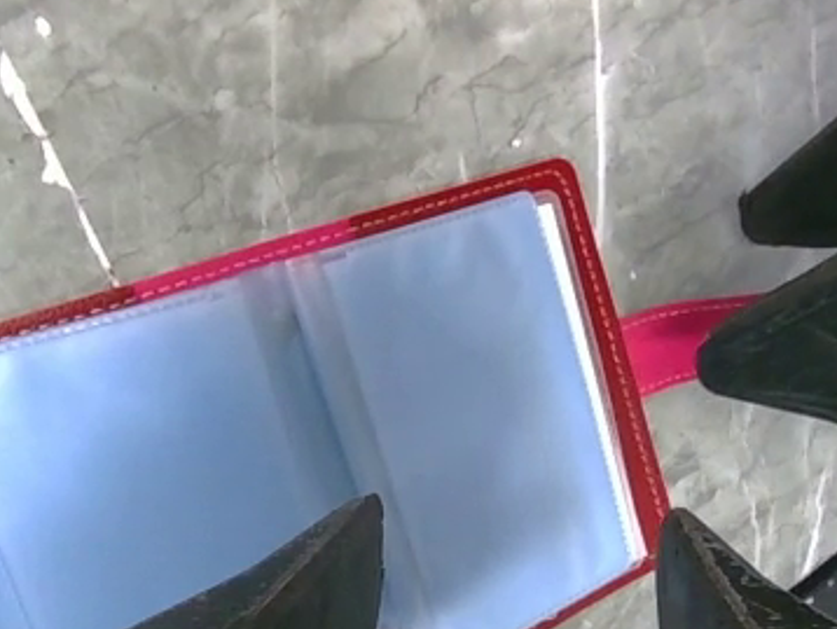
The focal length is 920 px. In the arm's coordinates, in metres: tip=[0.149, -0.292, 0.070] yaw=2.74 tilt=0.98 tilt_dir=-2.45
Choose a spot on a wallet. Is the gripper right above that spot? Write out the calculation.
Wallet: pixel (38, 480)
Where the gripper would land: (382, 489)
Offset right in the picture ~ -0.064 m
Offset up in the picture ~ 0.005 m
Picture right, in the arm's axes = (cos(yaw), sin(yaw)) = (cos(2.74), sin(2.74)) = (-0.920, 0.391)
Picture up, in the arm's axes = (-sin(yaw), cos(yaw)) = (-0.391, -0.920)
Move = offset right * picture right + offset up * picture up = -0.064 * (-0.920, 0.391) + 0.005 * (-0.391, -0.920) = (0.057, -0.030) m
Target = tip + move = (0.149, -0.292) + (0.057, -0.030) = (0.206, -0.322) m
Distance to move = sqrt(0.057**2 + (-0.030)**2) = 0.064 m
Lined up (within 0.02 m)? 0.064 >= 0.02, so no
